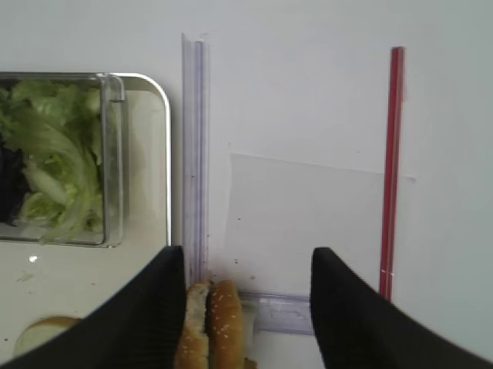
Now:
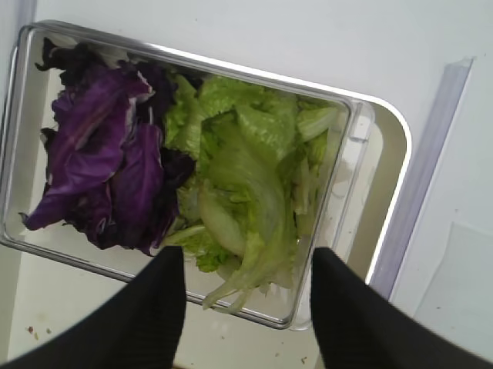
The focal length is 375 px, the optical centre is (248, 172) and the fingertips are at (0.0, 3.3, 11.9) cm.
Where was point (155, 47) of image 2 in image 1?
out of view
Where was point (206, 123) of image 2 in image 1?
[5, 110]
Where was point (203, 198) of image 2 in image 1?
[30, 168]
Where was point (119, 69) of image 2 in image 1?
out of view
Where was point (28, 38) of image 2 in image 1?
out of view
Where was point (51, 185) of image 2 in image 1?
out of view
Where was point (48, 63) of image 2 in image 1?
out of view
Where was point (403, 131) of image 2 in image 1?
[159, 91]
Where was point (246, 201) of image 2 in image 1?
[55, 161]
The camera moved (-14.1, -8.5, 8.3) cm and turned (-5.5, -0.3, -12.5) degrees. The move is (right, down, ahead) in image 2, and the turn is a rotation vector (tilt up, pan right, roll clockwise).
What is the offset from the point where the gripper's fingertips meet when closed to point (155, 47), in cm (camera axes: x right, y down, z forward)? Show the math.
Same point in image 1: out of view, so can't triangulate
Depth ≈ 22.8 cm
Right of the camera = (x - centre x) × depth / focal length = (155 - 248) × 22.8 / 375 = -5.7 cm
Down from the camera = (y - centre y) × depth / focal length = (47 - 172) × 22.8 / 375 = -7.6 cm
Offset = (right, down, depth) - fingertips = (-5.7, -7.6, 22.8) - (0.0, 3.3, 11.9) = (-5.7, -10.9, 10.9) cm
Would closing now pinch that exact spot? no
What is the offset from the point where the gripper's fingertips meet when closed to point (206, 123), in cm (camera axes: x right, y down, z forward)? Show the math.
Same point in image 1: (5, 110)
Lens distortion: small
Corrected for the turn = (5, 110) rotated by (5.5, 0.3, 12.5) degrees = (25, 20)
Shift in x = 25 - 206 = -181 px
Pixels from centre = 25 - 248 = -223 px
Depth = (focal length × move right - pixels from centre × move ahead) / shift = (375 × (-14.1) - (-223) × 8.3) / (-181) = (-5287.5 - (-1850.9)) / (-181) = -3436.6 / (-181) = 19.0 cm
Right of the camera = (x - centre x) × depth / focal length = (206 - 248) × 19.0 / 375 = -2.1 cm
Down from the camera = (y - centre y) × depth / focal length = (123 - 172) × 19.0 / 375 = -2.5 cm
Offset = (right, down, depth) - fingertips = (-2.1, -2.5, 19.0) - (0.0, 3.3, 11.9) = (-2.1, -5.8, 7.1) cm
Would closing now pinch that exact spot? no
